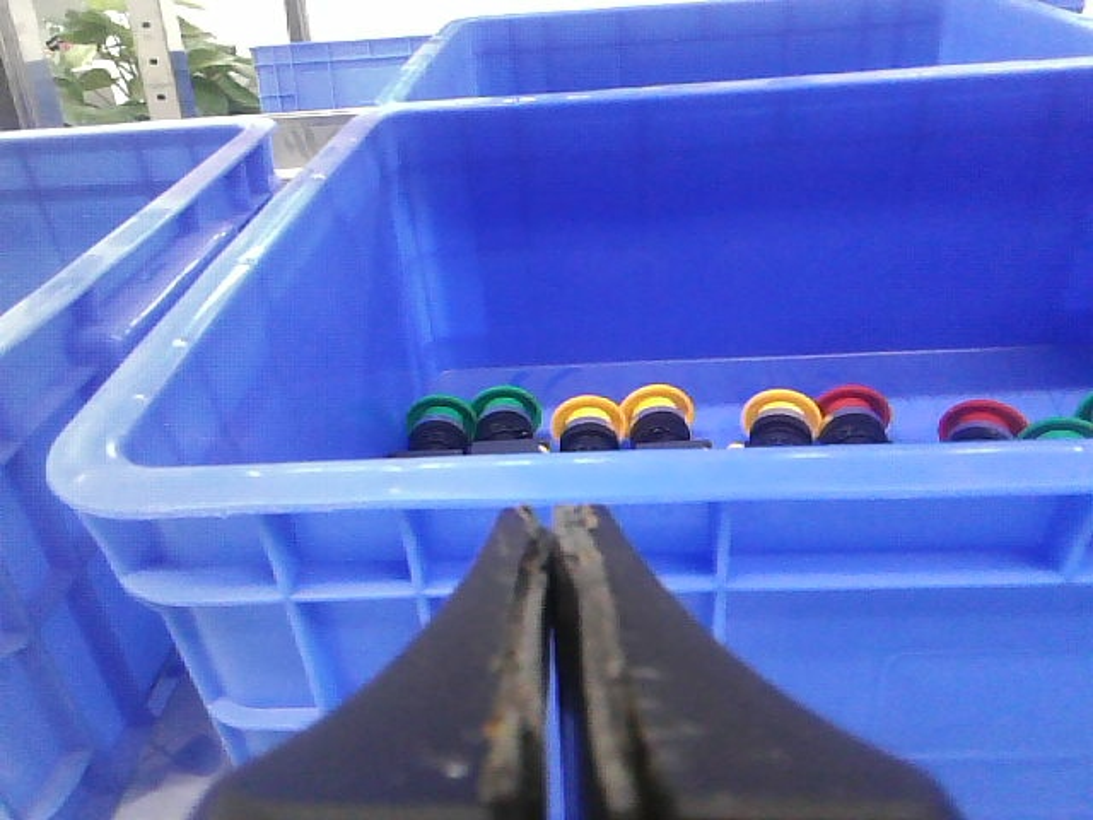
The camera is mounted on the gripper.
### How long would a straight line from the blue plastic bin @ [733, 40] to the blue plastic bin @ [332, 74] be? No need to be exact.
0.88 meters

